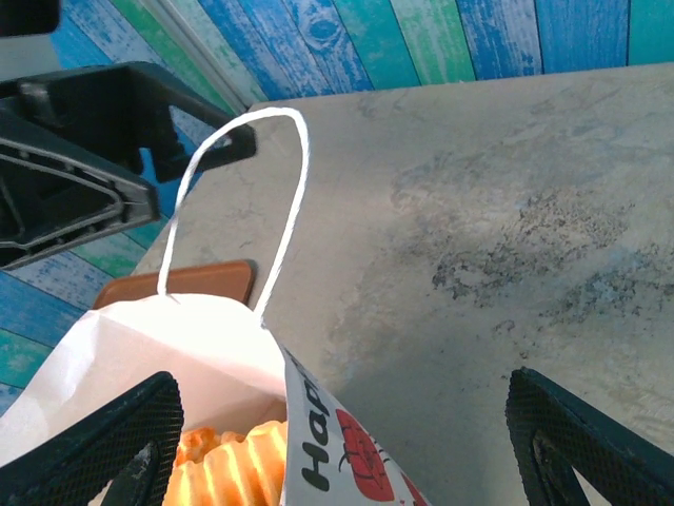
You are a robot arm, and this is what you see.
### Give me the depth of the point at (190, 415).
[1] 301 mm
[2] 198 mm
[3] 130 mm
[1] 301 mm

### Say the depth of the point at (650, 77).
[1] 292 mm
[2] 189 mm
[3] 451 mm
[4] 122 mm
[3] 451 mm

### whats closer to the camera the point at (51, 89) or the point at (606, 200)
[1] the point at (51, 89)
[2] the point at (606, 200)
[1] the point at (51, 89)

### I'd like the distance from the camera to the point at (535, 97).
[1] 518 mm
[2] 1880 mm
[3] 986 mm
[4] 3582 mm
[1] 518 mm

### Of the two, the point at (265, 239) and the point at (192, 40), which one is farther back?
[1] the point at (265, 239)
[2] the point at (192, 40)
[2] the point at (192, 40)

